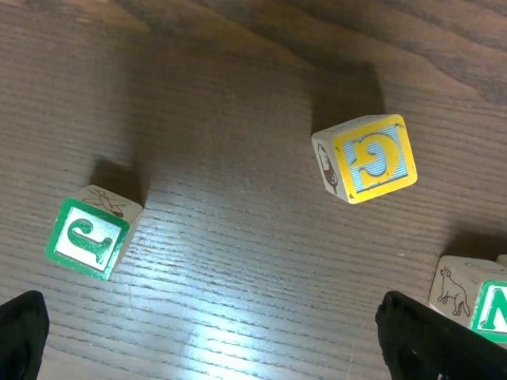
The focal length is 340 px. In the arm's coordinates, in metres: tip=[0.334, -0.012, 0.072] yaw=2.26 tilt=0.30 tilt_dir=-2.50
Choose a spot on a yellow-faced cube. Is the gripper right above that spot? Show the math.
Yellow-faced cube: at (362, 147)
Where the gripper would land: (205, 232)
Gap right in the image ≈ 0.063 m
Gap up in the image ≈ 0.045 m
Image right, in the arm's axes = (cos(yaw), sin(yaw)) = (cos(2.26), sin(2.26)) = (-0.636, 0.772)
Image up, in the arm's axes = (-sin(yaw), cos(yaw)) = (-0.772, -0.636)
Move = gap right · image right + gap up · image up = 0.063 · (-0.636, 0.772) + 0.045 · (-0.772, -0.636) = (-0.075, 0.020) m
Target = tip + move = (0.334, -0.012) + (-0.075, 0.020) = (0.259, 0.008) m
Distance to move = √((-0.075)² + 0.020²) = 0.078 m
Lined up (within 0.02 m)? 0.078 ≥ 0.02, so no
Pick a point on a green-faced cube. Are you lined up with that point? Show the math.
Green-faced cube: at (97, 220)
Where the gripper would land: (205, 232)
Gap right in the image ≈ -0.046 m
Gap up in the image ≈ 0.013 m
Image right, in the arm's axes = (cos(yaw), sin(yaw)) = (cos(2.26), sin(2.26)) = (-0.636, 0.772)
Image up, in the arm's axes = (-sin(yaw), cos(yaw)) = (-0.772, -0.636)
Move = gap right · image right + gap up · image up = -0.046 · (-0.636, 0.772) + 0.013 · (-0.772, -0.636) = (0.019, -0.044) m
Target = tip + move = (0.334, -0.012) + (0.019, -0.044) = (0.353, -0.056) m
Distance to move = √(0.019² + (-0.044)²) = 0.048 m
Lined up (within 0.02 m)? 0.048 ≥ 0.02, so no
